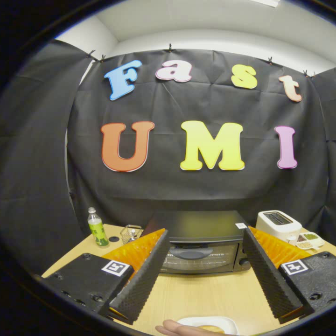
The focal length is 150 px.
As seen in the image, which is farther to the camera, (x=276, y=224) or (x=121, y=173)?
(x=121, y=173)

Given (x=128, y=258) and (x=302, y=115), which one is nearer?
(x=128, y=258)

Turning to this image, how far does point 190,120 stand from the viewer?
0.80 meters

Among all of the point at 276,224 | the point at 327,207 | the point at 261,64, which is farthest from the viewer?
the point at 261,64

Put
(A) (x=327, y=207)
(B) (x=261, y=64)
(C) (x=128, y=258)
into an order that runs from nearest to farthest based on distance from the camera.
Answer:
(C) (x=128, y=258) → (A) (x=327, y=207) → (B) (x=261, y=64)

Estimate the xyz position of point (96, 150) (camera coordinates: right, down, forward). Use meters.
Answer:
(-0.436, -0.120, 0.849)

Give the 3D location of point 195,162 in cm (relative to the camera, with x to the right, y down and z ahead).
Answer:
(13.9, -3.2, 77.8)

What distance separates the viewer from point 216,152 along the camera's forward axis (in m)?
0.77

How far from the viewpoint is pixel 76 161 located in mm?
853

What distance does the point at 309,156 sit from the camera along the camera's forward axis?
66.9 cm

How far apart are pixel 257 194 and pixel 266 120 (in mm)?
510

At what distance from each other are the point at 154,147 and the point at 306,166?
0.95 meters

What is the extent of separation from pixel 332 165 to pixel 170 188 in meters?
1.11

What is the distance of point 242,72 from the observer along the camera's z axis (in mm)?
746

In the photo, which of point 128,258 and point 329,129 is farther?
point 329,129

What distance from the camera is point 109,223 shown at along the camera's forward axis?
0.85m

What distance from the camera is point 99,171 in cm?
84.3

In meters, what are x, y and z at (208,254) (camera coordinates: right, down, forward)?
(0.088, 0.248, 0.314)

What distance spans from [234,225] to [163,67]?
43.36 inches

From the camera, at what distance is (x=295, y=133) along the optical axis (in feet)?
2.25

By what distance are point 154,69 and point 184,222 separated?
104.2 cm

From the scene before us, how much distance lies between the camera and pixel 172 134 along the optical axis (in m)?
0.80

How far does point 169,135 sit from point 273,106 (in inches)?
27.00
